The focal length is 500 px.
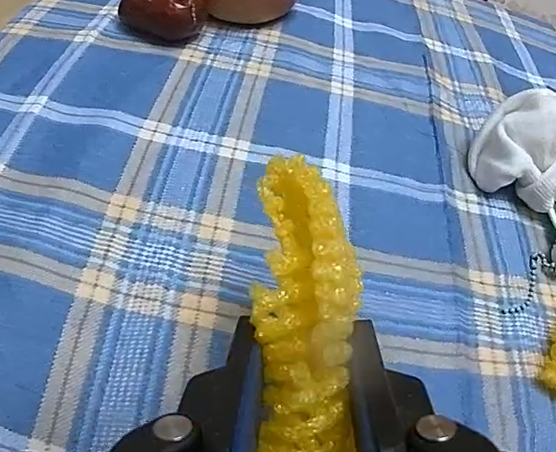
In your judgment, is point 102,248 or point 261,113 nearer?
point 102,248

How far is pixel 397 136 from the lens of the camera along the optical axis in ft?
0.828

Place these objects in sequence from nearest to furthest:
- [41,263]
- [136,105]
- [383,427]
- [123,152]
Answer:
[383,427] → [41,263] → [123,152] → [136,105]

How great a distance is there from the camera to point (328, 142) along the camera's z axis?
0.240 metres

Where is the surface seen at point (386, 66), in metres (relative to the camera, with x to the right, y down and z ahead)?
(0.066, -0.098, 0.294)

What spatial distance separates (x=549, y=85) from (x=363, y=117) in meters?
0.181

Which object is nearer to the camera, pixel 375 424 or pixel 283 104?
pixel 375 424

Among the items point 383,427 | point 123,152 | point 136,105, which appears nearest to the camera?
point 383,427

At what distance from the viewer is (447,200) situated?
228 mm

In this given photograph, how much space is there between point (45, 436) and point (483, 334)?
6.42 inches

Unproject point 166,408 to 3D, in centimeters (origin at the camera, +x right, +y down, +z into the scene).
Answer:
(-3.6, 5.7, 14.8)

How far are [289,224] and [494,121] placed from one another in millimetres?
162

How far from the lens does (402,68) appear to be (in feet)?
0.967

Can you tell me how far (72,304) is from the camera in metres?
0.164

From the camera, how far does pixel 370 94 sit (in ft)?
0.892

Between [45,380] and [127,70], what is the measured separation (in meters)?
0.169

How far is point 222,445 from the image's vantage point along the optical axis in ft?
0.240

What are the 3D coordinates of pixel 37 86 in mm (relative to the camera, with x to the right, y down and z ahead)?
(-126, -71, 232)

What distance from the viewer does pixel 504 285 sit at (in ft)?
0.661

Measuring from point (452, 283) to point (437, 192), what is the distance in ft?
0.170

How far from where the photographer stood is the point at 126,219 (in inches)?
7.53

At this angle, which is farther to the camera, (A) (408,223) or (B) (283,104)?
(B) (283,104)

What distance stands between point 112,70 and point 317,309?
200 millimetres
